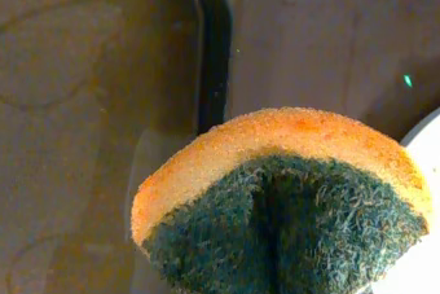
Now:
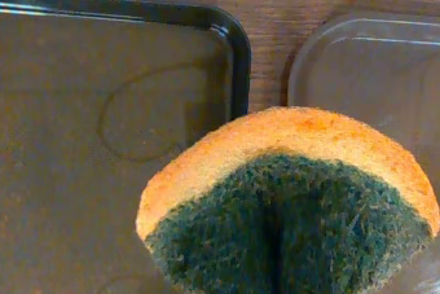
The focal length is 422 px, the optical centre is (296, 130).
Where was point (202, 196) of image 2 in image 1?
moved
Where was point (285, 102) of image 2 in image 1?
[261, 77]
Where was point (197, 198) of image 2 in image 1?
moved
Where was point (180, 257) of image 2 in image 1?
on the gripper
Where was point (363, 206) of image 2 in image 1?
moved
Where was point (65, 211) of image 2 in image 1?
out of view
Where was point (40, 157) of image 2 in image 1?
out of view
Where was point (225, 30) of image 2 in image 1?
out of view
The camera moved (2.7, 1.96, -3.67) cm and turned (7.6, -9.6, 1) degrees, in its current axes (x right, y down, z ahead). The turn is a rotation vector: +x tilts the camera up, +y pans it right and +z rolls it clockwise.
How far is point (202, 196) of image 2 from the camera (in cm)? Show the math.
Match in image 1: it moved, so can't triangulate
Estimated depth: about 7.7 cm
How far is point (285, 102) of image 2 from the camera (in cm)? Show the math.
Match in image 1: (261, 77)
Lens distortion: small
With the camera's turn undone = (261, 77) rotated by (-7.6, 9.6, -1) degrees = (332, 133)
Parallax in x = 332 - 285 = 47 px
Pixels from centre = 332 - 296 = 36 px
Depth = (focal length * move right - pixels from centre * move ahead) / parallax = (422 * 2.7 - 36 * (-3.67)) / 47 = (1139.4 - (-132.12)) / 47 = 1271.52 / 47 = 27.1 cm
